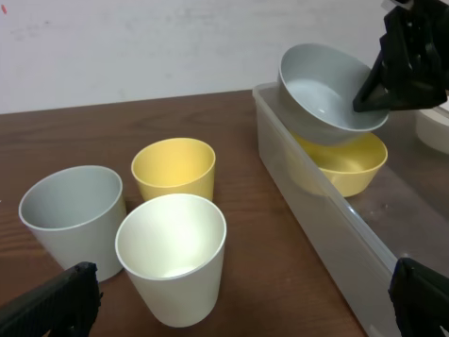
1. Would the gripper have to move left or right to meet the container at pixel (445, 212)?
right
2. Right or left: which way to slide the gripper toward the yellow bowl at pixel (351, 161)?
right
3. What advance is still needed to bring the fingertips level with the container at pixel (445, 212)? Give it in cm.
around 21.3cm
